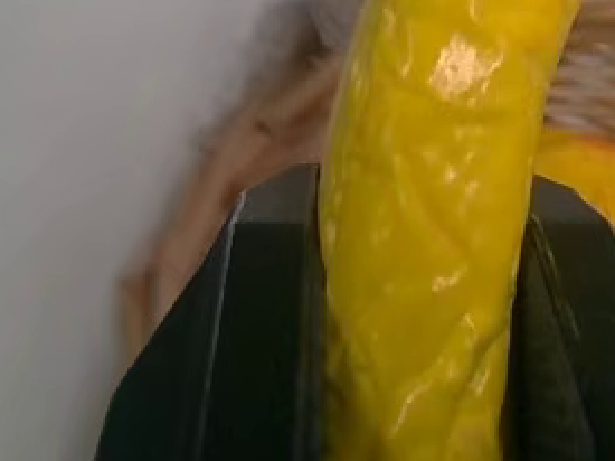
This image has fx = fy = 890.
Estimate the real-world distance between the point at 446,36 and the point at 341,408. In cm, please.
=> approx. 3 cm
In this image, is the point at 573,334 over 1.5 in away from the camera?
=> yes
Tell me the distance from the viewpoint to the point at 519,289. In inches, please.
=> approx. 3 in
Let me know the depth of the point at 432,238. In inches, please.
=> approx. 3 in
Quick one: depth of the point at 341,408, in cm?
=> approx. 7 cm
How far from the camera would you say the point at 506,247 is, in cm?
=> approx. 7 cm
